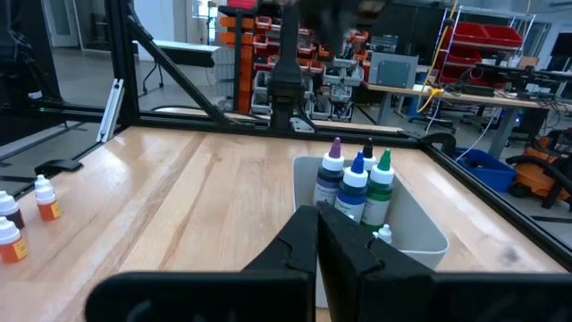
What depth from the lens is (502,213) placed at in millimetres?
473

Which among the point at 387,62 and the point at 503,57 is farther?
the point at 503,57

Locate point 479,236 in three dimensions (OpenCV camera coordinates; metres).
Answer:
(0.278, 0.107, 0.415)

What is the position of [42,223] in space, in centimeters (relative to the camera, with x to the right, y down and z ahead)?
(-29.8, 7.4, 34.7)

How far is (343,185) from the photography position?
0.34 metres

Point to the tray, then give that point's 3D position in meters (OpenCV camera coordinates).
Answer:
[407, 224], at (0.141, 0.072, 0.339)

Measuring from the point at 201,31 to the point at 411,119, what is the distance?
3.35 meters

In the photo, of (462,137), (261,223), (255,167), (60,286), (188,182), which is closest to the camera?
(60,286)

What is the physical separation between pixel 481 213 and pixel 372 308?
0.53 m

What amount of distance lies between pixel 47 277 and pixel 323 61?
211.0 centimetres

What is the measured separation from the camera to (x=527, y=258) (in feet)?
1.25

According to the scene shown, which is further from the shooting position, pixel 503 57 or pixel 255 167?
pixel 503 57

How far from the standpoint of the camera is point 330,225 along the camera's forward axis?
0.273 feet

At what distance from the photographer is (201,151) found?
0.59m

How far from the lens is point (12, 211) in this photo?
32.1 cm

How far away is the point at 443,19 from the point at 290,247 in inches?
178.47

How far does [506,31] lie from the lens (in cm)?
352.4

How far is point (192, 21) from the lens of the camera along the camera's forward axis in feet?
14.40
